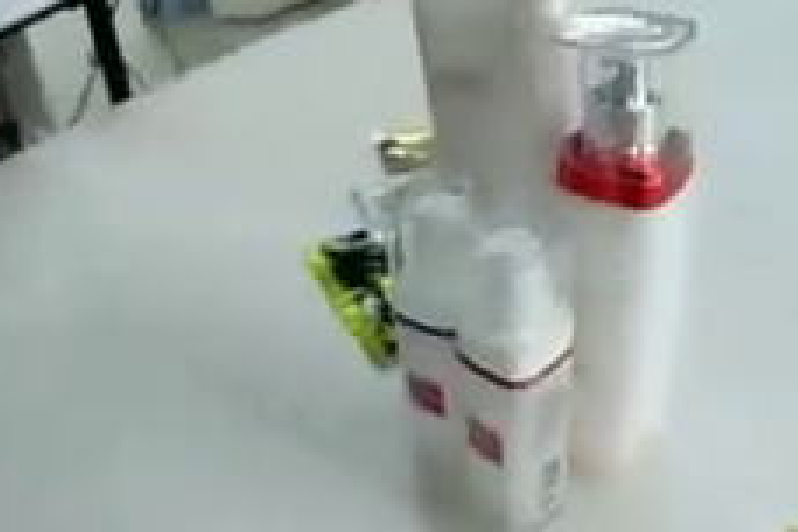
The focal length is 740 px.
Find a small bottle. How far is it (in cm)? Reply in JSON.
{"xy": [512, 344], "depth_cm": 20.1}
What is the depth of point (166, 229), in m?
0.499
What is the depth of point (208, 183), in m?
0.553
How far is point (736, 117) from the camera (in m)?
0.508
